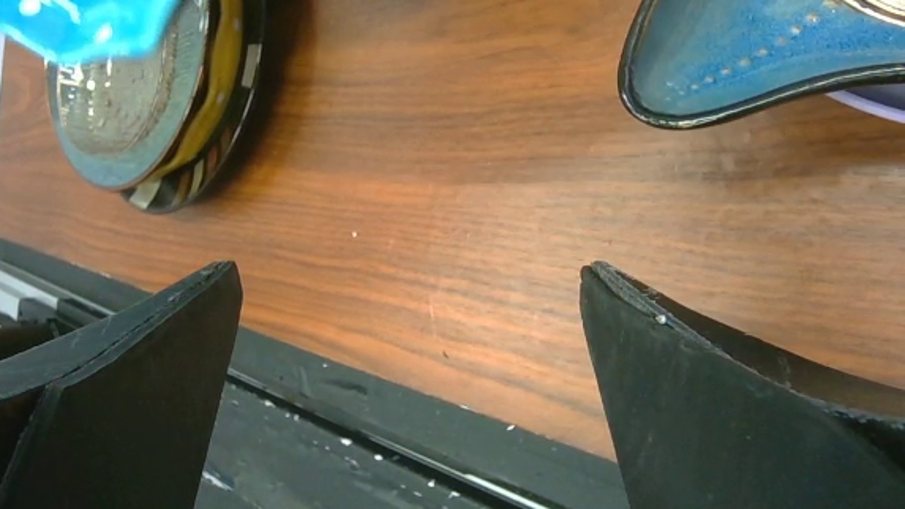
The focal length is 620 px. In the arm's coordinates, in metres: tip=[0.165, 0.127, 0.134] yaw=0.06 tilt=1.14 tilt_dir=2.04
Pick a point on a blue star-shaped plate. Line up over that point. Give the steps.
Blue star-shaped plate: pixel (773, 3)
Where the gripper would land: (614, 272)
Error right in the picture ≈ 0.067 m
Error up in the picture ≈ 0.078 m
Picture right, in the arm's axes = (cos(yaw), sin(yaw)) = (cos(0.06), sin(0.06)) = (0.998, 0.060)
Picture up, in the arm's axes = (-sin(yaw), cos(yaw)) = (-0.060, 0.998)
Move = error right * picture right + error up * picture up = 0.067 * (0.998, 0.060) + 0.078 * (-0.060, 0.998) = (0.062, 0.082) m
New position = tip + move = (0.165, 0.127) + (0.062, 0.082) = (0.227, 0.209) m
Distance to move = sqrt(0.062^2 + 0.082^2) = 0.103 m
Lined up to begin with (within 0.02 m)? 0.103 >= 0.02, so no
